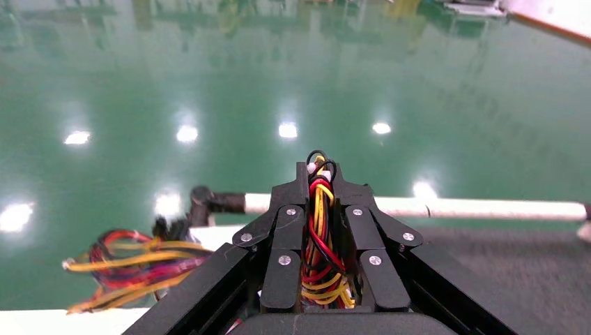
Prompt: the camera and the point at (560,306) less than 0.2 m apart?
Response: No.

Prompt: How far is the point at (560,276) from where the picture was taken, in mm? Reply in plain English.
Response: In camera coordinates, the point at (560,276) has a depth of 448 mm.

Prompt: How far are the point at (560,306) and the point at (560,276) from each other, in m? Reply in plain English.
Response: The Euclidean distance from the point at (560,306) to the point at (560,276) measures 0.056 m.

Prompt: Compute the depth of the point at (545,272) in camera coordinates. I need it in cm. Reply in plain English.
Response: The camera is separated from the point at (545,272) by 45.2 cm.

